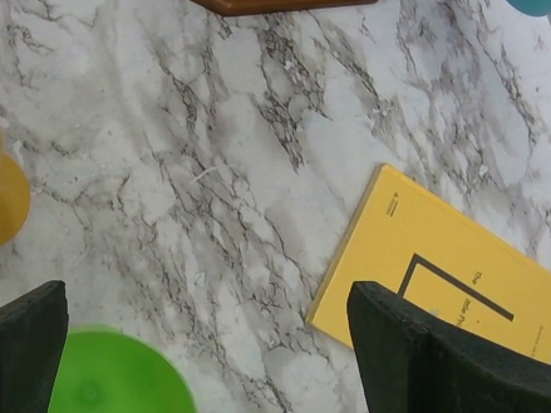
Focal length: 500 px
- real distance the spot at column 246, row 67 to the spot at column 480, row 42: 24 cm.
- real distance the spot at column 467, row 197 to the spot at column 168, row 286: 28 cm.
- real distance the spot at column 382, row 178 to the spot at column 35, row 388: 34 cm.
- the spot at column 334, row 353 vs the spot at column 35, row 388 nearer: The spot at column 35, row 388.
